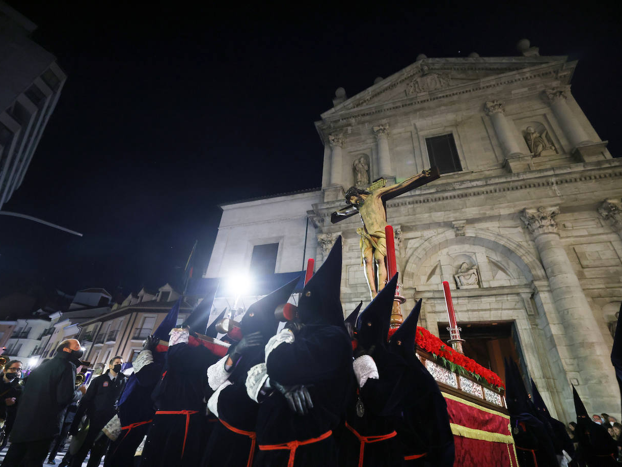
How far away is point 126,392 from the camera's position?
169 inches

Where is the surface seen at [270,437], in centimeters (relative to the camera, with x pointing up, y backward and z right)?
(-137, -187, -27)

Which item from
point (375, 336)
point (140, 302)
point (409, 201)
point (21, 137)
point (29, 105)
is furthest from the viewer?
point (140, 302)

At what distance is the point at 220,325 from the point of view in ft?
10.1

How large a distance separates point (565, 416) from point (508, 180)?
25.3 ft

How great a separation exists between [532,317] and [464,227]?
371cm

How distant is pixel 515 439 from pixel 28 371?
67.8 ft

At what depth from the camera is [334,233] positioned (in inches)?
476

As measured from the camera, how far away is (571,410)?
6.90 m

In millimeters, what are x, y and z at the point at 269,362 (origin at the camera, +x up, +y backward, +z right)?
(-844, -1820, -267)

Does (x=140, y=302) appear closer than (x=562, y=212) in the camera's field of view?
No

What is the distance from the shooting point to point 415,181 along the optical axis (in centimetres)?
538

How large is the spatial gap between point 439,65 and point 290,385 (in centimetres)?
1884

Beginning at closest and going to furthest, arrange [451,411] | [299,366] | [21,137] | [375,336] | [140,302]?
[299,366]
[375,336]
[451,411]
[21,137]
[140,302]

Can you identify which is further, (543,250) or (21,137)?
(21,137)

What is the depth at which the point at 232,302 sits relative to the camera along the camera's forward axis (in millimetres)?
12849

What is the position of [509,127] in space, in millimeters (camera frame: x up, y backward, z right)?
(4942, -12483, 9260)

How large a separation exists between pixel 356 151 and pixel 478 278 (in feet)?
29.7

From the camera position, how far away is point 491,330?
9.93 m

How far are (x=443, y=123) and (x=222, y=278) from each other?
14176 millimetres

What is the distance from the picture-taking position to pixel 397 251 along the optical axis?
420 inches

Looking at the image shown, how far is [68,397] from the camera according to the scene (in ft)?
14.3

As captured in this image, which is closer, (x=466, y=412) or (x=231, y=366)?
(x=231, y=366)
